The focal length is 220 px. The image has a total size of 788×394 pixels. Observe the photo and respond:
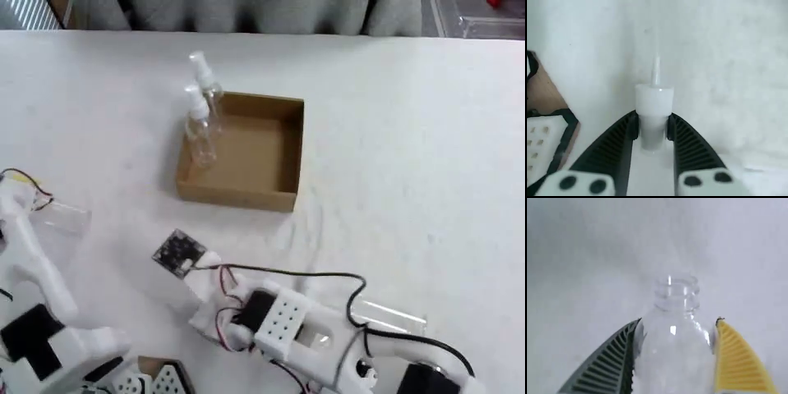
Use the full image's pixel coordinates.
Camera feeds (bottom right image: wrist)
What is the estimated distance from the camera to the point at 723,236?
0.178m

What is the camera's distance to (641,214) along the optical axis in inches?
6.37

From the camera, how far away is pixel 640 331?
11.7 centimetres

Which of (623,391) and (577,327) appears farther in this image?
(577,327)

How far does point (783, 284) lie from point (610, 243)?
15.7 cm

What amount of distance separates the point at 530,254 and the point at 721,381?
5.59 inches

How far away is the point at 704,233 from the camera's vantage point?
174mm

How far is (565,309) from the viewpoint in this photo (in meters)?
0.158

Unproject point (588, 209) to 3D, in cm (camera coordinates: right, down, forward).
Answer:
(-4.9, -6.0, 15.4)

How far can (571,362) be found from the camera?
0.531ft

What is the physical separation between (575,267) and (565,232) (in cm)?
2.5

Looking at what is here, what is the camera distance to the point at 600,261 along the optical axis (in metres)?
0.159

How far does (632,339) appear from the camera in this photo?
11.6 cm

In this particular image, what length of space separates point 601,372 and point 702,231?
132mm

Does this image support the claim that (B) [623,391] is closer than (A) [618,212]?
Yes

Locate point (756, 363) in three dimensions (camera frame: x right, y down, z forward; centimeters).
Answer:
(4.3, 2.9, 9.2)
